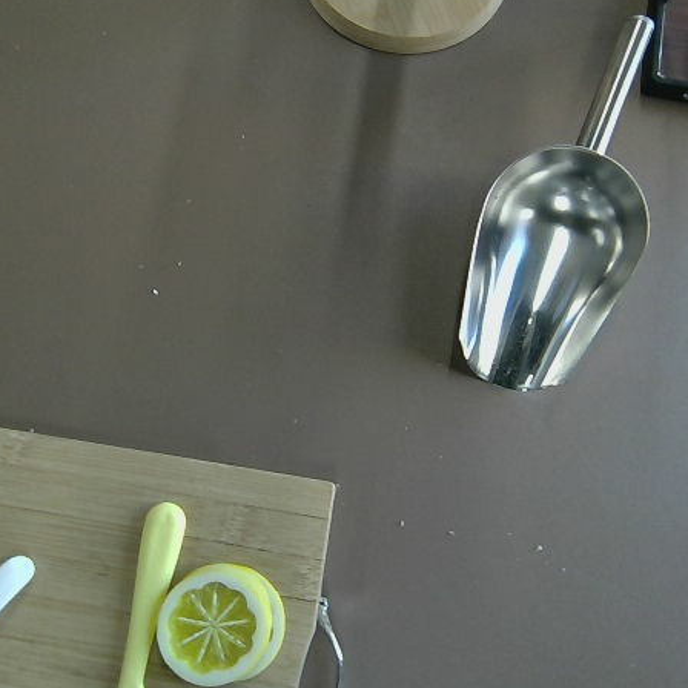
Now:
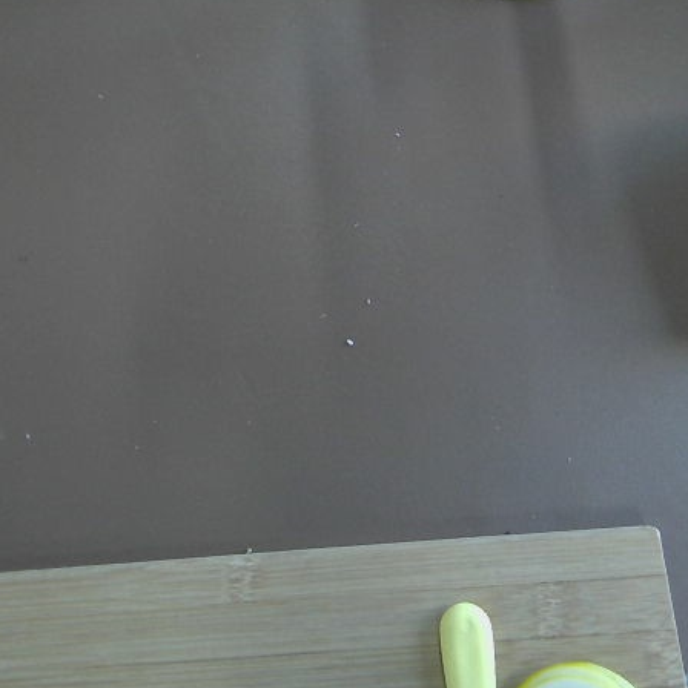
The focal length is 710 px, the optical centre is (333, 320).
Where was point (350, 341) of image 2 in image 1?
[156, 291]
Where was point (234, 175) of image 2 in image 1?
[104, 139]
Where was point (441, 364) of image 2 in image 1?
[221, 326]
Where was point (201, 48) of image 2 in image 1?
[109, 28]
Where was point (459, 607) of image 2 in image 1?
[166, 505]
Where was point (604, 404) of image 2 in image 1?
[335, 386]
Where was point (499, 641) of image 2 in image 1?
[189, 537]
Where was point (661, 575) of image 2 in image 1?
[325, 518]
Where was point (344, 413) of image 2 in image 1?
[135, 346]
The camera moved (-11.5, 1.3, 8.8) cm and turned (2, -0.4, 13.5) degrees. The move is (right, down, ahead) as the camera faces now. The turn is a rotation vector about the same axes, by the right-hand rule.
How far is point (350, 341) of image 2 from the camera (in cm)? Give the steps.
Same point in image 1: (156, 291)
Lens distortion: small
Corrected for the turn = (156, 291) rotated by (-2, 0.4, -13.5) degrees = (162, 357)
Parallax in x = 162 - 350 = -188 px
Pixels from centre = 162 - 333 = -171 px
Depth = (focal length × move right - pixels from centre × move ahead) / parallax = (710 × (-11.5) - (-171) × 8.8) / (-188) = (-8165 - (-1504.8)) / (-188) = -6660.2 / (-188) = 35.4 cm
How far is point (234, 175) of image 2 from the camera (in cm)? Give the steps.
Same point in image 1: (104, 139)
Lens distortion: small
Corrected for the turn = (104, 139) rotated by (-2, 0.4, -13.5) degrees = (78, 222)
Parallax in x = 78 - 234 = -156 px
Pixels from centre = 78 - 333 = -255 px
Depth = (focal length × move right - pixels from centre × move ahead) / parallax = (710 × (-11.5) - (-255) × 8.8) / (-156) = (-8165 - (-2244)) / (-156) = -5921 / (-156) = 38.0 cm
